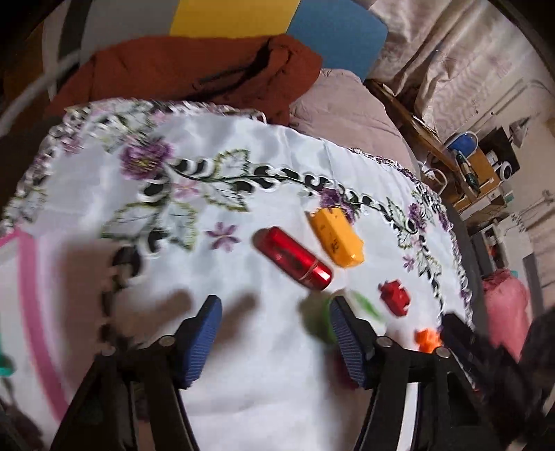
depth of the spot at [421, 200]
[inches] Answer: 15.4 inches
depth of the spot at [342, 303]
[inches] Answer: 4.3 inches
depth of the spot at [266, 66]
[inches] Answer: 13.9 inches
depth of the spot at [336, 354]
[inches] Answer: 7.1 inches
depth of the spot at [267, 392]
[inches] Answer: 5.6 inches
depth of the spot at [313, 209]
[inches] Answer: 9.5 inches
